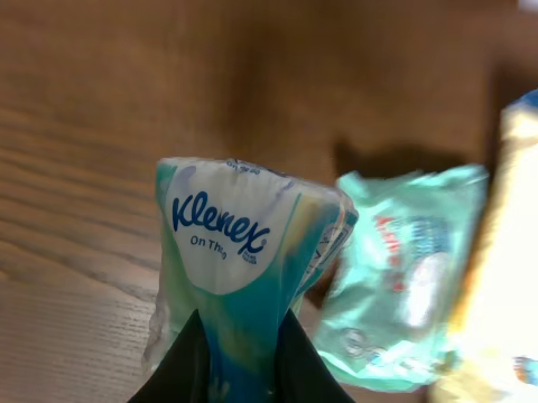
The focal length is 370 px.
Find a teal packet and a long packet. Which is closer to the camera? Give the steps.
Teal packet: at (380, 335), depth ≈ 17.6 cm
Long packet: at (258, 224), depth ≈ 8.1 cm
Depths: 8.1 < 17.6
Closer to the camera: long packet
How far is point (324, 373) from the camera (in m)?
0.062
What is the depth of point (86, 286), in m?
0.210
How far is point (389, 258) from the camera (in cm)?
17.2
